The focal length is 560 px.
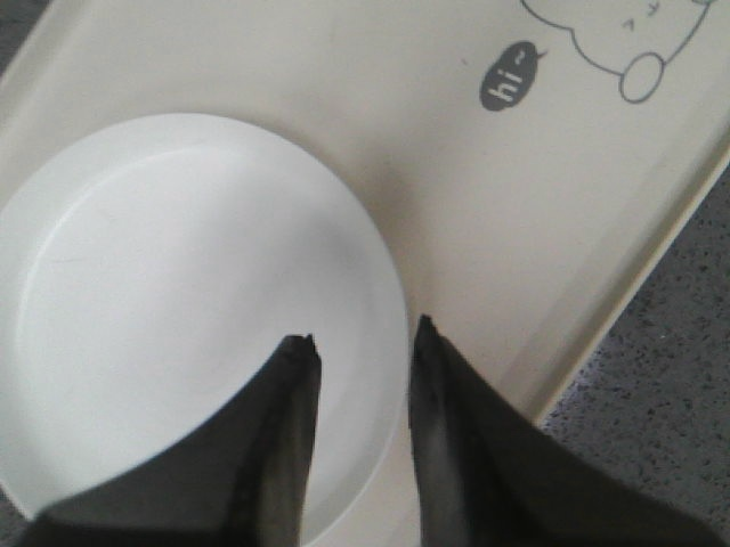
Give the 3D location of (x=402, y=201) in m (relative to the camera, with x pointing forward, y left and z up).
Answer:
(0.232, -0.015, 0.020)

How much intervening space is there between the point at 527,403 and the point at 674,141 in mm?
118

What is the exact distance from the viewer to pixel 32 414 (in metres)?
0.241

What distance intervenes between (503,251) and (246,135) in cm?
11.5

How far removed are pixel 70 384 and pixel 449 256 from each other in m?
0.173

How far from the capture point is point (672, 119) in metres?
0.222

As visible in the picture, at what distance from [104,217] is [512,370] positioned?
0.186m

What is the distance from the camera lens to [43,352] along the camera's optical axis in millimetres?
248

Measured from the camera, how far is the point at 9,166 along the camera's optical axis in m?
0.257

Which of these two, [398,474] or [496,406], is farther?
[398,474]

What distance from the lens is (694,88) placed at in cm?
22.2

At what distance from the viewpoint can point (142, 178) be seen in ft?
0.809

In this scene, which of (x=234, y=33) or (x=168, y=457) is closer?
(x=168, y=457)

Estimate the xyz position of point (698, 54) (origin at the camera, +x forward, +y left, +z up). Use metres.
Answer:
(0.223, -0.132, 0.077)

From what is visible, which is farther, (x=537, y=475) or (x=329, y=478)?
(x=329, y=478)

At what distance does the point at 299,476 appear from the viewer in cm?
9.9

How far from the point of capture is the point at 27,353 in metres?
0.247

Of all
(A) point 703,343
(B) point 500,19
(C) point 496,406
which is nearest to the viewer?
(C) point 496,406

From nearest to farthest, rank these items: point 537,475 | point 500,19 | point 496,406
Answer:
point 537,475
point 496,406
point 500,19

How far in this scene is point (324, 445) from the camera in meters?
0.224

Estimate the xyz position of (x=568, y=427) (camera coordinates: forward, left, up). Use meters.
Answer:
(0.215, -0.077, -0.069)

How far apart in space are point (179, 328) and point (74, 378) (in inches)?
2.06

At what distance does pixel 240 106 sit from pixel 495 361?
15.3cm
